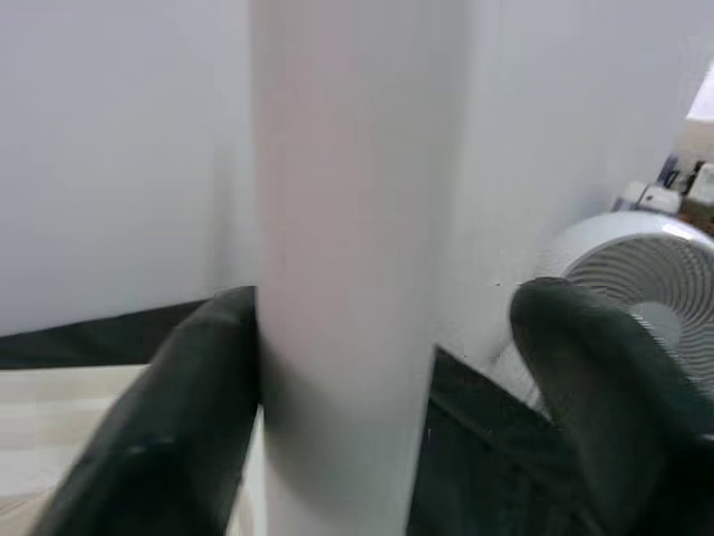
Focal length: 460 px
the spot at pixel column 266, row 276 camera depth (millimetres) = 77
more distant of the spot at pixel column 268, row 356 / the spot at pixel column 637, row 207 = spot at pixel column 637, row 207
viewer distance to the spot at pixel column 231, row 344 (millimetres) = 71
